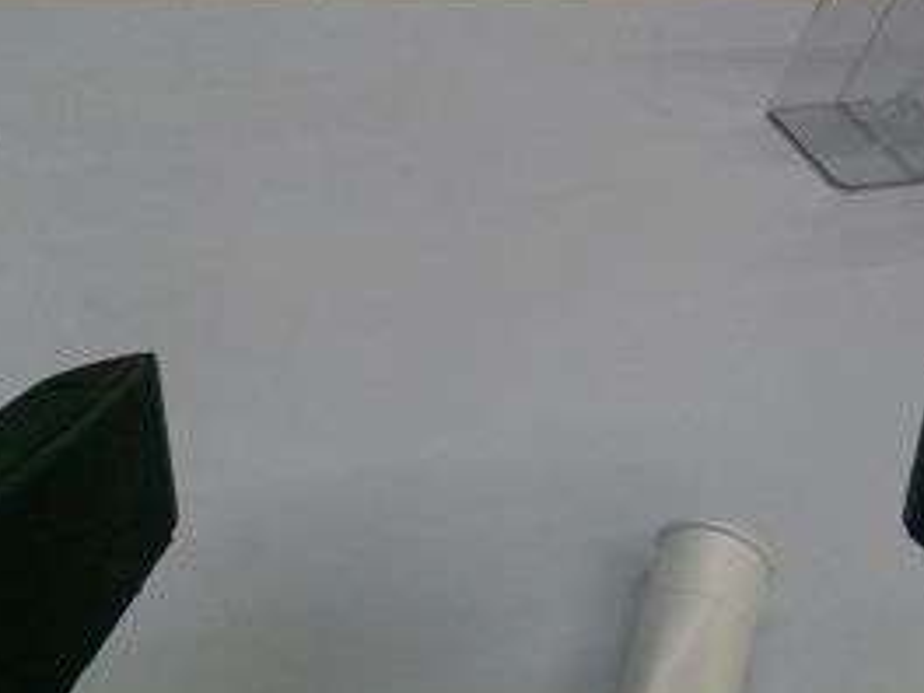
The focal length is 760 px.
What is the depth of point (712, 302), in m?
0.254
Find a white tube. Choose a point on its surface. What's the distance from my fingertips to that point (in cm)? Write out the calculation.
Where the fingertips would meet: at (558, 388), depth ≈ 11.2 cm
White tube: at (684, 673), depth ≈ 15.0 cm
Forward = object depth - fingertip depth = 15.0 - 11.2 = 3.8 cm
Right of the fingertips ≈ 2.9 cm
Down from the fingertips ≈ 5.7 cm
Straight-line distance = √(forward² + right² + down²) = √(3.8² + 2.9² + 5.7²) = 7.4 cm
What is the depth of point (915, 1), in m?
0.275
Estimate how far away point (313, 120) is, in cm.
28.4
